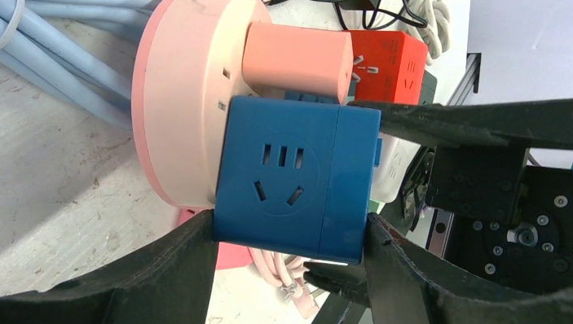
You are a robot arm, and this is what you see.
The spot at pixel (x=364, y=286) sits 6.0 inches from the camera.
Of the spot at pixel (x=135, y=221) and the spot at pixel (x=198, y=7), the one sitting further away is the spot at pixel (x=135, y=221).
The blue plug near (x=284, y=173) lies at roughly 5.2 inches from the camera.
